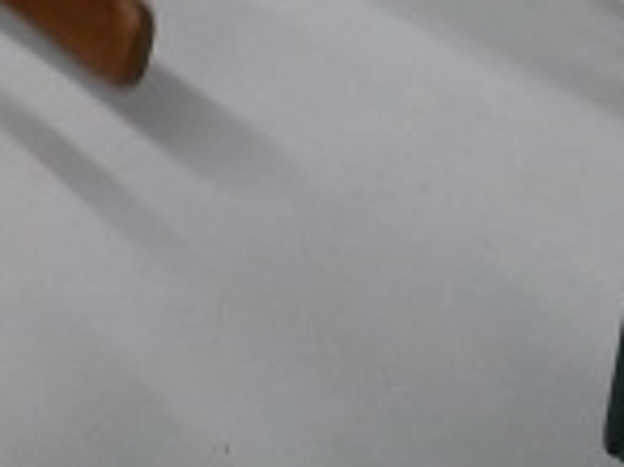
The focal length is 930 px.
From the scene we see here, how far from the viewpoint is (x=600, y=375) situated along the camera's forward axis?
0.144 m

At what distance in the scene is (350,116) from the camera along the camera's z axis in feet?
0.583

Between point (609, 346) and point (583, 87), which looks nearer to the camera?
point (609, 346)

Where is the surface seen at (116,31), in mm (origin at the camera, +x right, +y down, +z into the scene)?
(-32, -33, 150)

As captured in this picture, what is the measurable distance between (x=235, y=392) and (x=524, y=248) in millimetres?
54

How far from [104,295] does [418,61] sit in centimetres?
7.9

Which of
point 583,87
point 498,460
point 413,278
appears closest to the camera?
point 498,460

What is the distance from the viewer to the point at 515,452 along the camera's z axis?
0.445 feet

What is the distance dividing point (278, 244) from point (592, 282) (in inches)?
2.00

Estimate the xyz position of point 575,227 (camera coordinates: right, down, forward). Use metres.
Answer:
(0.043, -0.001, 0.162)

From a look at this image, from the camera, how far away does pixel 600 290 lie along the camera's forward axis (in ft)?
0.506

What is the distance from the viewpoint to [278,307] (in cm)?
15.0

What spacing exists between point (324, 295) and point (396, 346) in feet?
0.047

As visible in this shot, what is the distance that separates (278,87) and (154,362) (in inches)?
2.58

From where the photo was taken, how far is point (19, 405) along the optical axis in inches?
5.45

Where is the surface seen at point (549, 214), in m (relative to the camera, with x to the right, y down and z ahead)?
(0.040, -0.003, 0.163)

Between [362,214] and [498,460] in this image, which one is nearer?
[498,460]

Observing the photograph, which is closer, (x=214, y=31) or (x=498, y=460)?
(x=498, y=460)

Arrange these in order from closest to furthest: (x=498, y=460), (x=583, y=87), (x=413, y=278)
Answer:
1. (x=498, y=460)
2. (x=413, y=278)
3. (x=583, y=87)

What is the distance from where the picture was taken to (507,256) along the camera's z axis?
0.517ft

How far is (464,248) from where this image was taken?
0.159 meters

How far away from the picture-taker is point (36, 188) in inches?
6.53

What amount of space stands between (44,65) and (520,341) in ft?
0.358
